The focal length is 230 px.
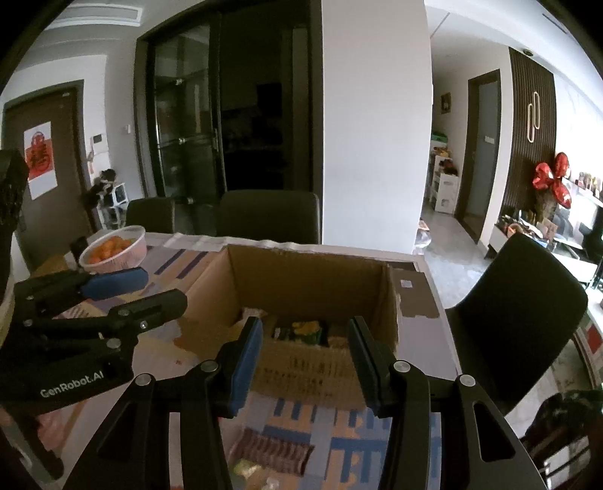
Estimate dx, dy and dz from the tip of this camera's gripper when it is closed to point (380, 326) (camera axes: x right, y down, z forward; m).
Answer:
(0.093, 0.047, 0.140)

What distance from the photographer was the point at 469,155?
2.402 m

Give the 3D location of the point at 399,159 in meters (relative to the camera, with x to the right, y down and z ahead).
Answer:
(0.525, -0.559, 1.136)

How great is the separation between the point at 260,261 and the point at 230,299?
8.6 cm

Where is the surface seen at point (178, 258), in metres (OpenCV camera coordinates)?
(-0.368, -0.004, 0.607)

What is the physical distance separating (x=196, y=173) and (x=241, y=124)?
1.732ft

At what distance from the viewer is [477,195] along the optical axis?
7.797 feet

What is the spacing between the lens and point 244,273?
1.160ft

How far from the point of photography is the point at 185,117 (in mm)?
1351

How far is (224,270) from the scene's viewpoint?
330mm

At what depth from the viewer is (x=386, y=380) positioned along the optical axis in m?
0.072

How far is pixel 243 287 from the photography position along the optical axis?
370mm

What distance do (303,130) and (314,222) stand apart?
2.896 ft

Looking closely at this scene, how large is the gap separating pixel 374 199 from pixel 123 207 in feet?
6.984

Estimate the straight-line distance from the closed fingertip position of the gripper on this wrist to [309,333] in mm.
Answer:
234

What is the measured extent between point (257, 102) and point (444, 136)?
10.723ft

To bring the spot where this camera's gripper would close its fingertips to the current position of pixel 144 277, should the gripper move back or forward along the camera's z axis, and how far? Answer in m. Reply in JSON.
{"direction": "forward", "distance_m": 0.024}

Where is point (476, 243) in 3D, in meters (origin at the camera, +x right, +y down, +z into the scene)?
(2.066, -0.195, 2.239)

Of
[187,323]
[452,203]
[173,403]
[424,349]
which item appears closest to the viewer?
[173,403]

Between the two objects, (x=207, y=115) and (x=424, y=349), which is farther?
(x=207, y=115)

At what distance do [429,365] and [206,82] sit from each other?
1892 mm

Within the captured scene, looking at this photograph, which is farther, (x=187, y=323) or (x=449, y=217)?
(x=449, y=217)

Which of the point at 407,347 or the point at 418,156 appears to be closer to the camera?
the point at 407,347

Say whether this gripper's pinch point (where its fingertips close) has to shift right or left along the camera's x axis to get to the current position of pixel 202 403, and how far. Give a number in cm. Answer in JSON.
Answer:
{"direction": "left", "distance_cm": 3.3}

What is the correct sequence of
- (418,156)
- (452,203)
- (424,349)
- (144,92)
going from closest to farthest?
(424,349) → (418,156) → (144,92) → (452,203)

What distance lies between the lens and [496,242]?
1.697m

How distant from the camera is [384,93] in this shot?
0.958m
